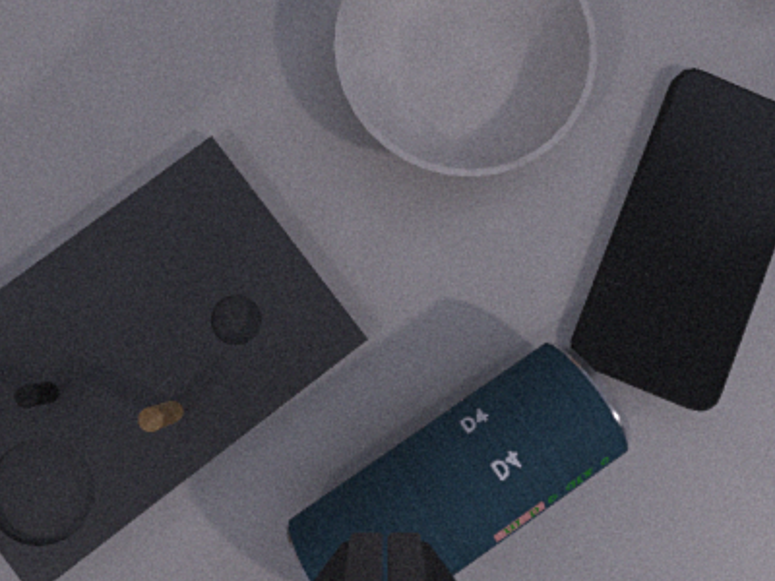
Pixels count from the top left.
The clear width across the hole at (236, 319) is 0.8 inches.
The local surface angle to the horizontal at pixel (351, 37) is 56°.
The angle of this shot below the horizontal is 85°.
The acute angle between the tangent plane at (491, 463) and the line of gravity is 77°.
